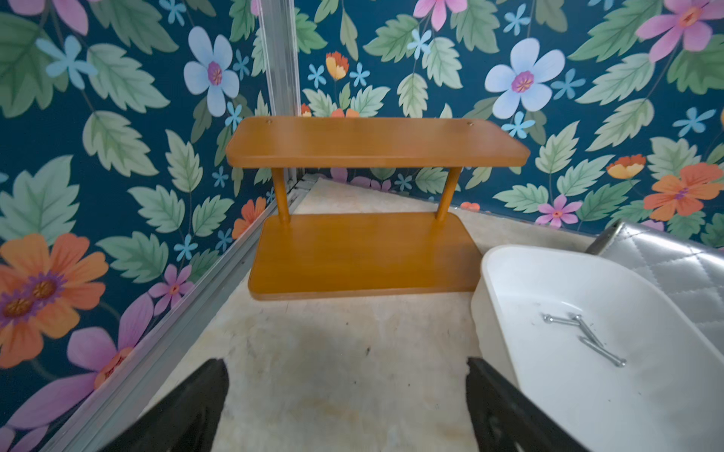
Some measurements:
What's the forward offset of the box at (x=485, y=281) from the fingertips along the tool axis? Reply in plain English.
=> The approach depth from the fingertips to the box at (x=485, y=281) is about 125 mm.
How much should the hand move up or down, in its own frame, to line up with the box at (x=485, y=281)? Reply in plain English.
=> The up/down offset of the box at (x=485, y=281) from the tool axis, in the gripper frame, is 61 mm down.
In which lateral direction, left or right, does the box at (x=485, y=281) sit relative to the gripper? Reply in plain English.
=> To reach the box at (x=485, y=281), the hand has to go right.
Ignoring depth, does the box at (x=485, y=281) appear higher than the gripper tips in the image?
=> Yes.
